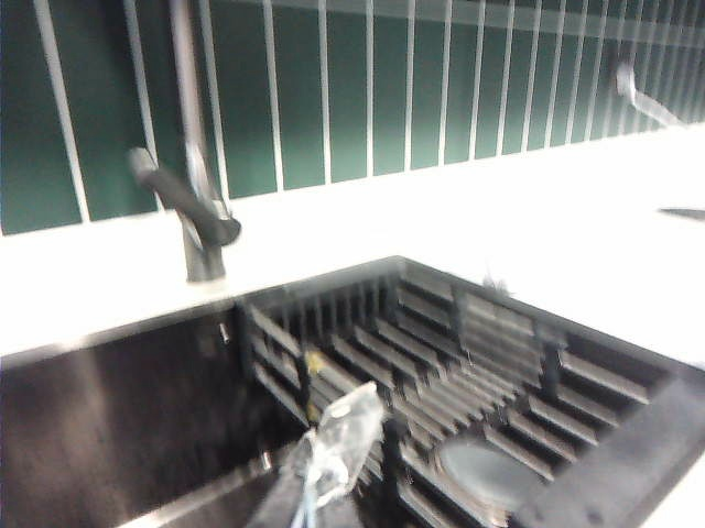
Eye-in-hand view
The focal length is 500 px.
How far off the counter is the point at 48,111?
About 181 millimeters.
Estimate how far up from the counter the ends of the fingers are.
About 147 millimeters.
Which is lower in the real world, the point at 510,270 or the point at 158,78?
The point at 510,270.
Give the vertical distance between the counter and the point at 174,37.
About 246 millimeters.
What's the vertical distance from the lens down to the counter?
About 216 millimeters.
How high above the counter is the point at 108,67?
About 221 millimeters.
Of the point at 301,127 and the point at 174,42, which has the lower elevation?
The point at 301,127.
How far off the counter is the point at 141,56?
About 231 millimeters.
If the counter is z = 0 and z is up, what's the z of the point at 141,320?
About 0 millimeters.
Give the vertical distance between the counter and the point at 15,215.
About 87 millimeters.
